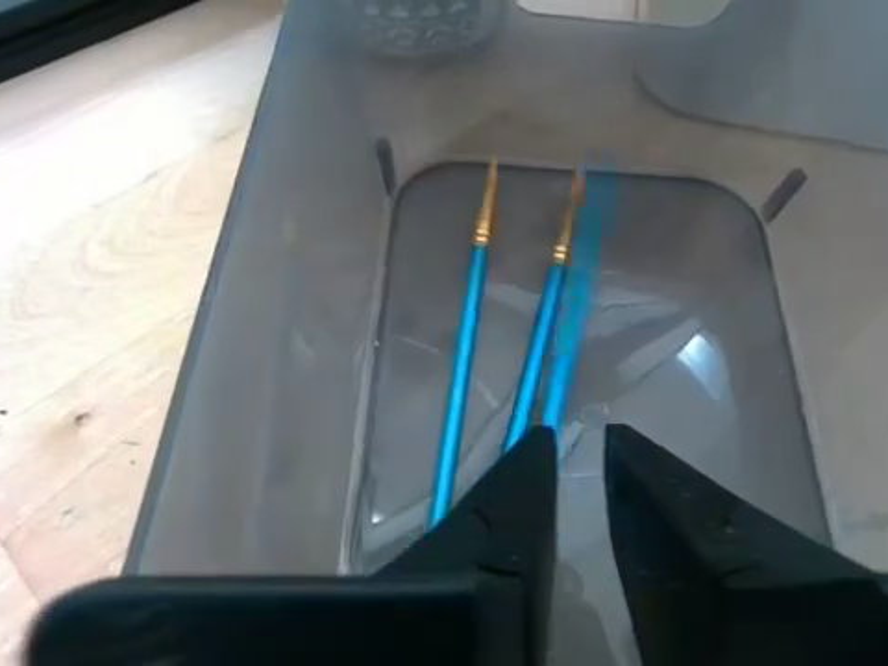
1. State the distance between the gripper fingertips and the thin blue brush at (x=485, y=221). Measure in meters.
approximately 0.095 m
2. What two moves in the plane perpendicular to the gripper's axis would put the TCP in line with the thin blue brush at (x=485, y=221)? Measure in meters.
left 0.020 m, up 0.027 m
